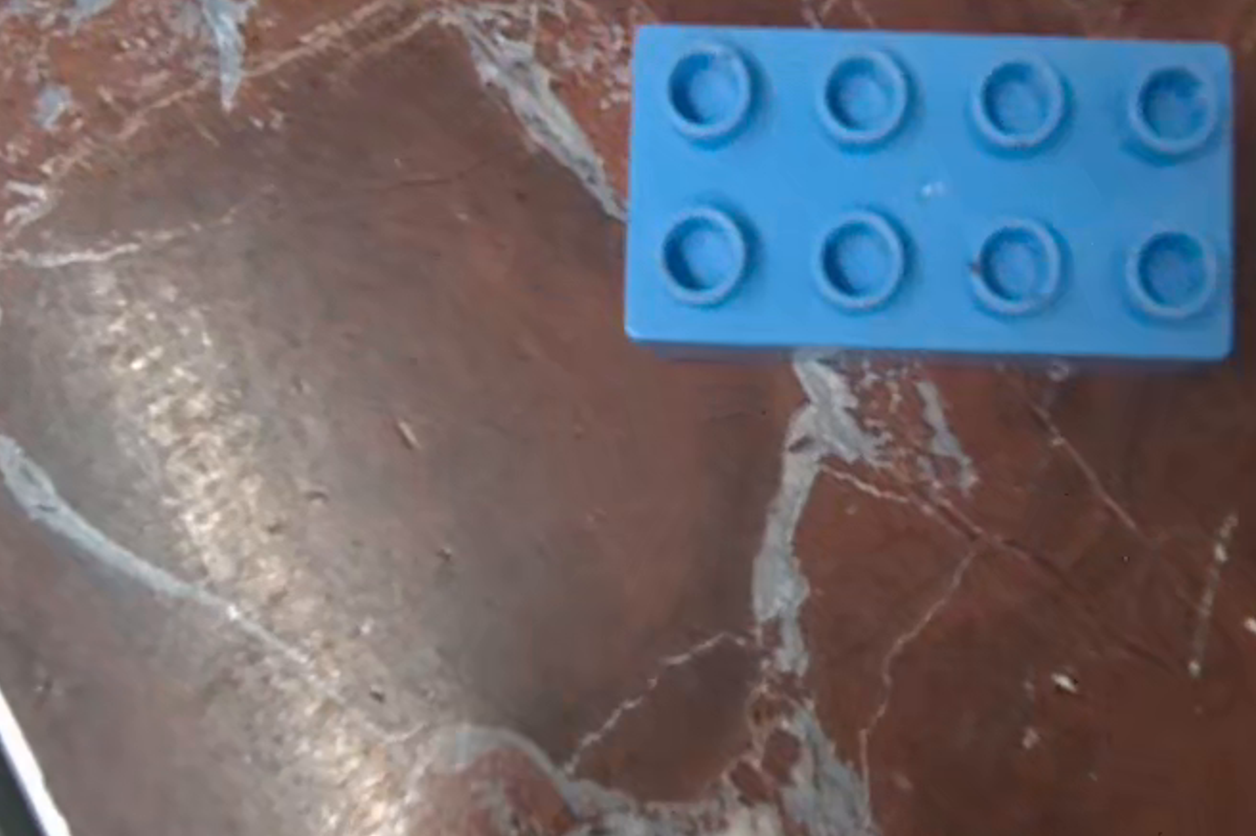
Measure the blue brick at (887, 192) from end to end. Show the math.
Physical size: about 6.3 cm
Edge pixels: (630, 184), (1231, 203)
Apparent size = sqrt((1231 - 630)^2 + (203 - 184)^2) = 601 px
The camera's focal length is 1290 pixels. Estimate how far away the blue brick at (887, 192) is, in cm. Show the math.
Distance = focal length * physical size / apparent size = 1290 * 6.3 / 601 = 13.5 cm
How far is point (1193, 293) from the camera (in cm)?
13.3
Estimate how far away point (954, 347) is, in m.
0.135
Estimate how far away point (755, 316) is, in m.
0.135
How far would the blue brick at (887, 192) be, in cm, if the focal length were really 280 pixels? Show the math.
Distance = focal length * physical size / apparent size = 280 * 6.3 / 601 = 2.9 cm
